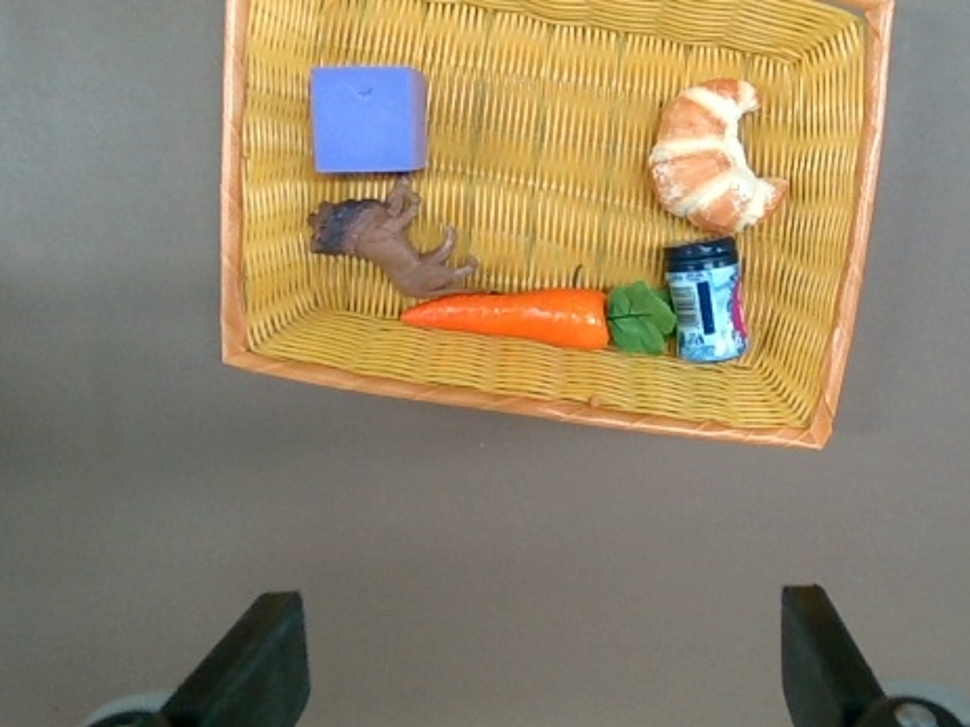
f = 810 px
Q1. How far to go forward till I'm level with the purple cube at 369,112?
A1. 33.9 centimetres forward.

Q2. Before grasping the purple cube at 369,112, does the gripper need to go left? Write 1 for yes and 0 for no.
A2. 1

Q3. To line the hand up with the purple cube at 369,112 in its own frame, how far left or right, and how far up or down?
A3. 12.3 centimetres left and 13.7 centimetres up.

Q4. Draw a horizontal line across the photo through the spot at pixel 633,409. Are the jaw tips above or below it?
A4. Below.

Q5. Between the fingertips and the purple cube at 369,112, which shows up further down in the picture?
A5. The fingertips.

